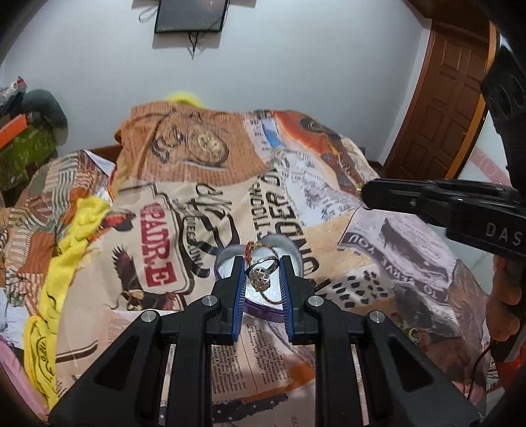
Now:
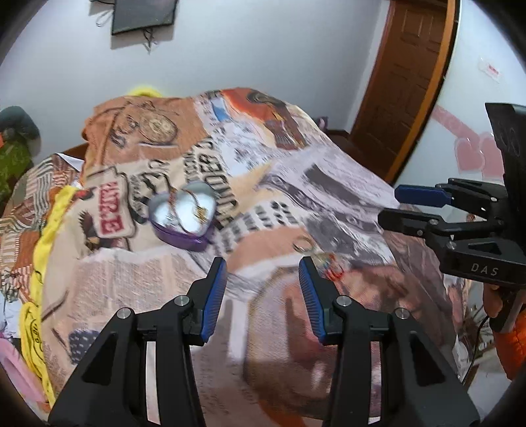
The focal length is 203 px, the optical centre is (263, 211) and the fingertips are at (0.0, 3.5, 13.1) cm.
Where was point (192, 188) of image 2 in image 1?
[270, 242]
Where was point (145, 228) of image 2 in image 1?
[204, 282]
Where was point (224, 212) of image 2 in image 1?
[305, 273]
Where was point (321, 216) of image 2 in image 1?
[403, 286]
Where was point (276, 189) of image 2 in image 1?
[363, 253]
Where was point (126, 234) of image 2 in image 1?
[181, 289]
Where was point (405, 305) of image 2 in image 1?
[467, 371]
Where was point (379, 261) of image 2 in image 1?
[450, 333]
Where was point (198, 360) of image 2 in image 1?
out of view
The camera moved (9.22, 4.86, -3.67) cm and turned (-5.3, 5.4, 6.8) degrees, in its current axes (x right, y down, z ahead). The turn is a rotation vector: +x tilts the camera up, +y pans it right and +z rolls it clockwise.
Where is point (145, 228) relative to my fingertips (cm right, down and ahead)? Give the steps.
In image 1: (204, 282)
Lens distortion: too large to triangulate
Estimated depth ≈ 25.7 cm
Right of the camera ≈ -17.2 cm
Down from the camera ≈ 2.4 cm
From the fingertips = (right, down, depth) - fingertips = (-17.2, 2.4, 25.7) - (0.0, 3.5, 13.1) = (-17.2, -1.1, 12.6) cm
Would closing now pinch that exact spot? no
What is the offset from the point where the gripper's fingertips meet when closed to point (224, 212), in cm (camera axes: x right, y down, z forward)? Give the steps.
In image 1: (305, 273)
Lens distortion: small
With the camera's turn undone = (305, 273) rotated by (5.3, -5.4, -6.8) degrees = (290, 248)
Shift in x = 290 - 224 = 66 px
Pixels from centre = 290 - 263 = 27 px
Depth = (focal length · move right - pixels from centre · move ahead) / shift = (203 · 9.22 - 27 · (-3.67)) / 66 = (1871.66 - (-99.09)) / 66 = 1970.75 / 66 = 29.9 cm
Right of the camera ≈ -5.9 cm
Down from the camera ≈ 0.0 cm
From the fingertips = (right, down, depth) - fingertips = (-5.9, 0.0, 29.9) - (0.0, 3.5, 13.1) = (-5.9, -3.5, 16.8) cm
Would closing now pinch that exact spot? no
